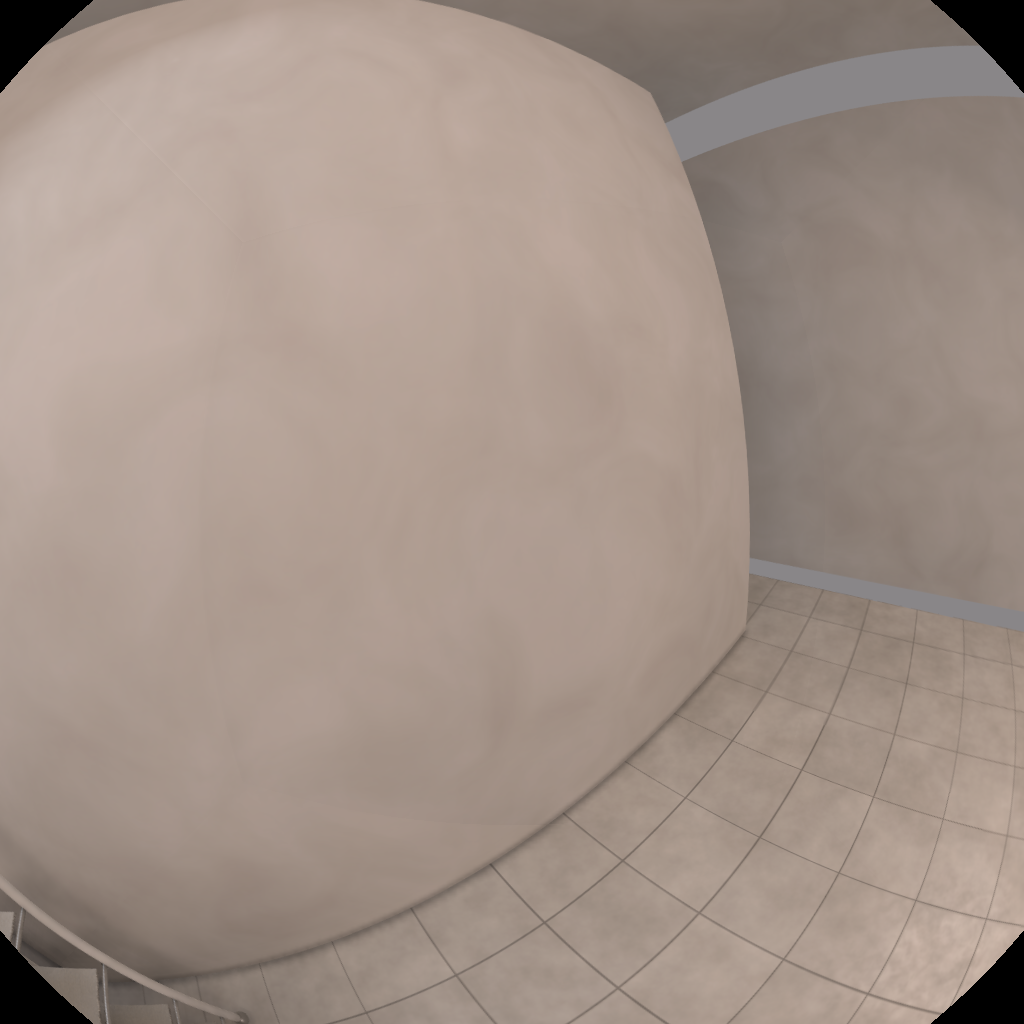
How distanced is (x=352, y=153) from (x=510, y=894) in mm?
1854

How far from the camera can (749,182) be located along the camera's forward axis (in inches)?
54.18

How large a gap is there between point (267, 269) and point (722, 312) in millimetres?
1494

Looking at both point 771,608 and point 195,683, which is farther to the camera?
point 771,608

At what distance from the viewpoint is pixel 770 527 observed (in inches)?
84.08

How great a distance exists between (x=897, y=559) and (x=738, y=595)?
3.683 feet

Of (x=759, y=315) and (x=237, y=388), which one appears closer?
(x=237, y=388)

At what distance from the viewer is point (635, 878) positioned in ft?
2.491

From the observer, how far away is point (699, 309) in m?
1.158

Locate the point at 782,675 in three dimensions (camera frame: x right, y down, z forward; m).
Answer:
(1.156, 0.699, 1.330)

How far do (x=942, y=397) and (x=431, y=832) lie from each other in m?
2.651

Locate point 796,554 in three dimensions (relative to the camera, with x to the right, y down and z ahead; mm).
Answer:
(1761, 263, 2023)

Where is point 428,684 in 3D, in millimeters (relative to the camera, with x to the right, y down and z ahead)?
(-167, 344, 734)

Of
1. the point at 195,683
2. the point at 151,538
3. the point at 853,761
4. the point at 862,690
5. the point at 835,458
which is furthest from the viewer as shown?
the point at 835,458

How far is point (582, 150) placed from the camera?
31.46 inches

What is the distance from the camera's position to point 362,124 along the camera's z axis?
48.6 cm

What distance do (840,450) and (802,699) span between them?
4.331 feet

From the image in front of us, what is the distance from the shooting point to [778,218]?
1.370 meters

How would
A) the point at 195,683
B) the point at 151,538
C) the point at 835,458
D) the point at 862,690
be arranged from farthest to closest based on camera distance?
the point at 835,458 → the point at 862,690 → the point at 195,683 → the point at 151,538

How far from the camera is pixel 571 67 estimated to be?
28.87 inches

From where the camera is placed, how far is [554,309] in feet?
2.642

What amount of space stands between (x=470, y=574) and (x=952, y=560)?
2429mm

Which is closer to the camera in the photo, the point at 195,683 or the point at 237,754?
the point at 195,683
